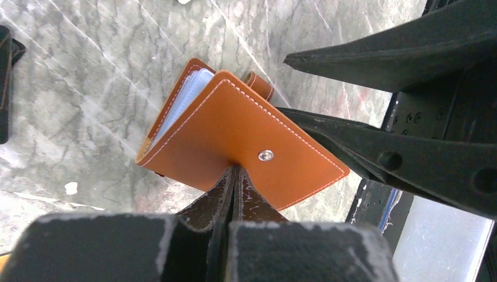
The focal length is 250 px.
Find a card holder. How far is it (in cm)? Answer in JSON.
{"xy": [230, 130], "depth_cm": 12.8}
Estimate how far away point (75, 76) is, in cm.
13.2
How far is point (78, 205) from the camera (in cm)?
14.2
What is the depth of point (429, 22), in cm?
10.5
